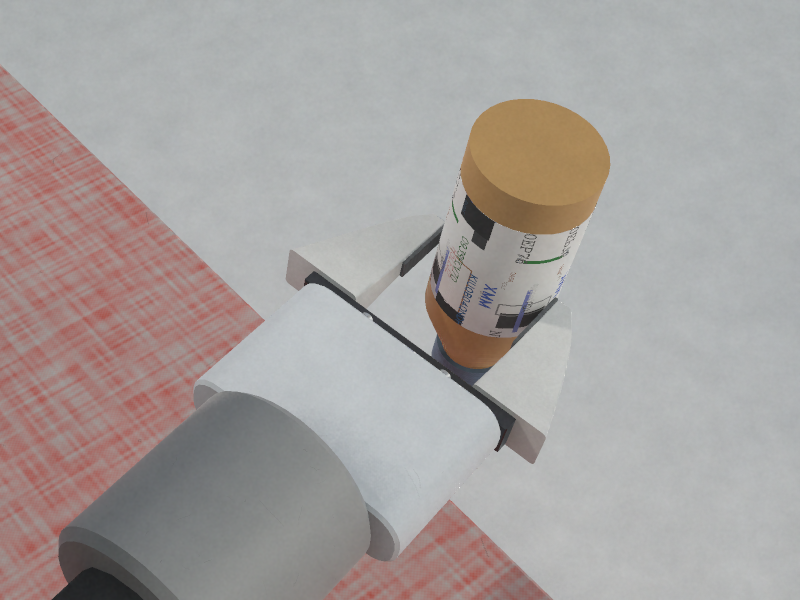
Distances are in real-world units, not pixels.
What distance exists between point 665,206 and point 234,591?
5.230ft

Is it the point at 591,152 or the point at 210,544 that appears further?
the point at 591,152

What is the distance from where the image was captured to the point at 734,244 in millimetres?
1846

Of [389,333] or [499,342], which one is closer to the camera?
[389,333]

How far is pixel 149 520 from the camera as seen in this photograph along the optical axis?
1.245 ft

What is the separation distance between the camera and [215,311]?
0.66 metres

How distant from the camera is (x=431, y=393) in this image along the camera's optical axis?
0.45 metres

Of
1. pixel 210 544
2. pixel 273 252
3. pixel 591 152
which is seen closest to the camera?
pixel 210 544

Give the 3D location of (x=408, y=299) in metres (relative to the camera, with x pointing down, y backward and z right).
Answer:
(-0.001, -1.771, 0.011)

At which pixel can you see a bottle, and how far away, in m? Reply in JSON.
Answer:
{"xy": [511, 228], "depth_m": 0.447}

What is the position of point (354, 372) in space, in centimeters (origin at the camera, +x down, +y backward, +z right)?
(2.4, -44.5, -1.5)

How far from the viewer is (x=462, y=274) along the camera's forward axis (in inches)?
18.78

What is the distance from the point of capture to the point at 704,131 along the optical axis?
6.615ft

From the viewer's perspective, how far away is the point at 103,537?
377 mm

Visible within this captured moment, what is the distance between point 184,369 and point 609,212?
4.353 ft

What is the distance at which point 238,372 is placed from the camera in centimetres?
43.8

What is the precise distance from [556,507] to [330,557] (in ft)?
3.83

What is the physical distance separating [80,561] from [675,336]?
1407 mm
